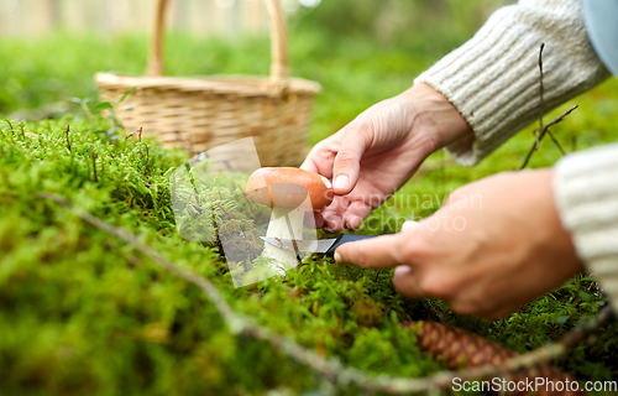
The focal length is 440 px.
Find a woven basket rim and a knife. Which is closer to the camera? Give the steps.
Woven basket rim: at (209, 84), depth ≈ 63.7 cm
Knife: at (315, 244), depth ≈ 42.9 cm
Depths: 42.9 < 63.7
Closer to the camera: knife
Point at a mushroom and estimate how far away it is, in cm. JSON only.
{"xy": [287, 203], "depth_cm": 40.6}
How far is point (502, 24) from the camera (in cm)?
53.5
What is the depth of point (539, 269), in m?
0.282
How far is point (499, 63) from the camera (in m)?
0.531
